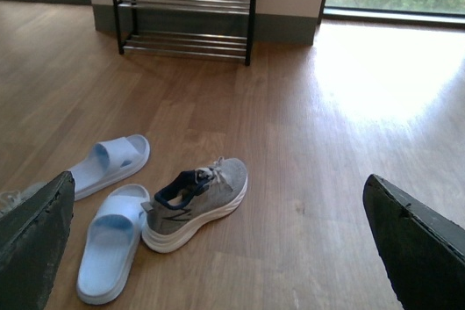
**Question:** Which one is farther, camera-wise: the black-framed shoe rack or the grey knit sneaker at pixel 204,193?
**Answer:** The black-framed shoe rack

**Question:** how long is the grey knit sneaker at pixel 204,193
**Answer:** 0.254 meters

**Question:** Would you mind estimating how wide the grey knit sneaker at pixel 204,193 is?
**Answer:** 0.101 meters

